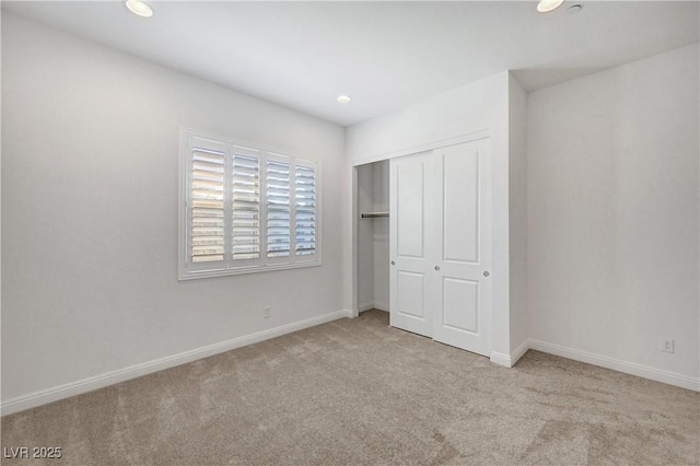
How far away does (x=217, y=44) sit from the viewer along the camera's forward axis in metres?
2.52

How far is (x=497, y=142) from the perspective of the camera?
2.96 metres

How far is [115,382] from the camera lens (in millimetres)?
2555

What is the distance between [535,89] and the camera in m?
3.24

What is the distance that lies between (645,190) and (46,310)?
4972mm

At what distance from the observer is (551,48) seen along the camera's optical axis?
2533 millimetres

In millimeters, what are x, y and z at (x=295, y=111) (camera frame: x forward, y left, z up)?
(3896, 694, 1563)

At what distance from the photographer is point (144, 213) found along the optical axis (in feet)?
8.97

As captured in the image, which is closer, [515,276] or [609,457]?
[609,457]

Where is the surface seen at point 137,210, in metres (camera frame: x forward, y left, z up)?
(2.69, 1.88, 0.20)

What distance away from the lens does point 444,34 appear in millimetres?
2363

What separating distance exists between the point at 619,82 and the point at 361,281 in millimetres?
3751

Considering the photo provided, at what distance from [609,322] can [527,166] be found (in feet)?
5.57

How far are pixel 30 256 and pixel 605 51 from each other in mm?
4814

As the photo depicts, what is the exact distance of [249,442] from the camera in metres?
1.87

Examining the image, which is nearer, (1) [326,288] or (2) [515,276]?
(2) [515,276]

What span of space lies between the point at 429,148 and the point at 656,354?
2810mm

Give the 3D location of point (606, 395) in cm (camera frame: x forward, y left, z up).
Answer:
(237, -200, -127)

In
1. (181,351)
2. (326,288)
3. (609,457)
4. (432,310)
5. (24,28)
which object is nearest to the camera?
(609,457)

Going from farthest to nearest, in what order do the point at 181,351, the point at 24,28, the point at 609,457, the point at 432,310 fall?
the point at 432,310 → the point at 181,351 → the point at 24,28 → the point at 609,457

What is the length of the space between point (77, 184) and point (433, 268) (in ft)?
11.3

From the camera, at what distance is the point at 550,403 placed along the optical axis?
7.45 feet

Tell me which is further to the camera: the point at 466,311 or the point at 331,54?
the point at 466,311
